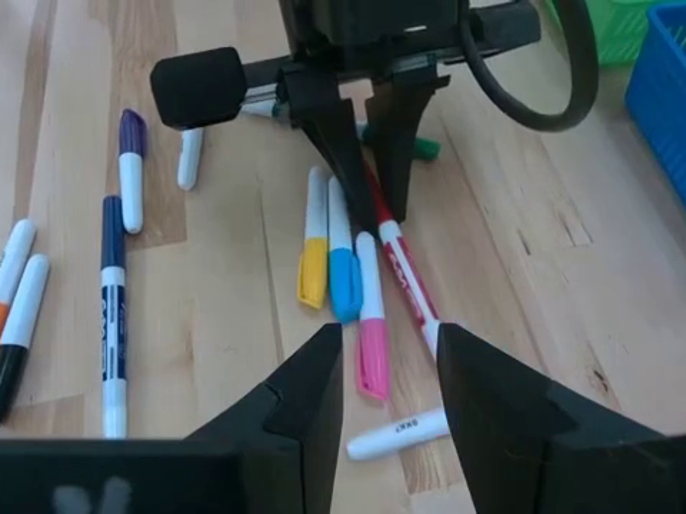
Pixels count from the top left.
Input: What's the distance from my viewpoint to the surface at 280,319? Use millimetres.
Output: 234mm
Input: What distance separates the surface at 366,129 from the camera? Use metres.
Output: 0.28m
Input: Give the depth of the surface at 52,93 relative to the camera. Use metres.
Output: 0.31m
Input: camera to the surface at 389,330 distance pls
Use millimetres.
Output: 231mm
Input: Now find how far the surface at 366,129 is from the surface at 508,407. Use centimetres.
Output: 24cm
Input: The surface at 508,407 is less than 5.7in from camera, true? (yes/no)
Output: Yes
